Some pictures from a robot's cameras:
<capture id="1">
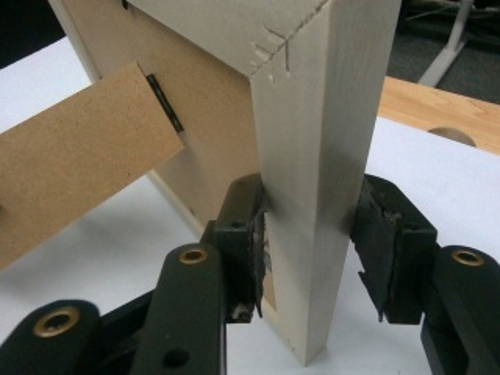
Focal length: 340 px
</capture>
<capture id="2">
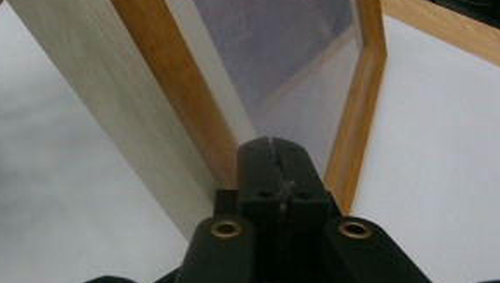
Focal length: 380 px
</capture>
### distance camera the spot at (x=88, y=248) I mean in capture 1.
27.4cm

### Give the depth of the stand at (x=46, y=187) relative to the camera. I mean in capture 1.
17.3cm

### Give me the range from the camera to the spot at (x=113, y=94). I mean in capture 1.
17.5cm

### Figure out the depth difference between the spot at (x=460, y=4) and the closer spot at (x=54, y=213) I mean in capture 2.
143.8cm

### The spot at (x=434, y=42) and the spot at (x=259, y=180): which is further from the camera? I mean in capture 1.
The spot at (x=434, y=42)

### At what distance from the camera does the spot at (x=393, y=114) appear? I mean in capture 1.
35.4cm

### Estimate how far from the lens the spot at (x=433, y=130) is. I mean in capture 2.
27.6cm

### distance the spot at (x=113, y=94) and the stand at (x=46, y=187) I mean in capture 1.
5.6cm

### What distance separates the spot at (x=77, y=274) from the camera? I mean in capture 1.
26.0cm

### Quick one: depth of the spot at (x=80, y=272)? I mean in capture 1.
26.0cm

